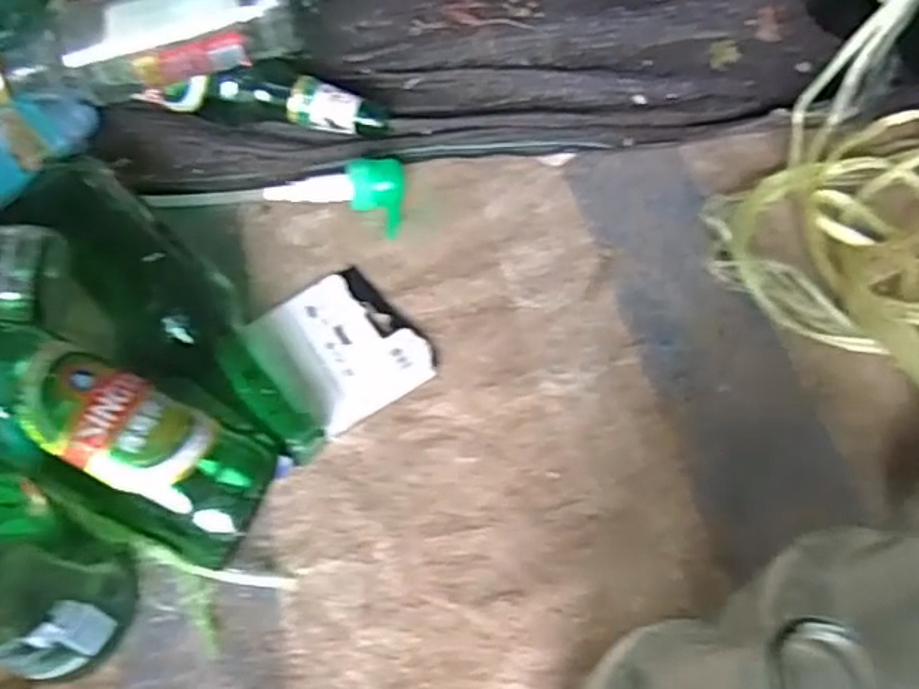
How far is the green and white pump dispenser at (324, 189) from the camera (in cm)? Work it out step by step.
Edges: (146, 196), (402, 226)
Actual size ≈ 17.8 cm
Size in pixels = √((402 - 146)² + (226 - 196)²) = 258 px
Focal length ≈ 830 px
Distance = focal length · actual size / size in pixels = 830 · 17.8 / 258 = 57.3 cm
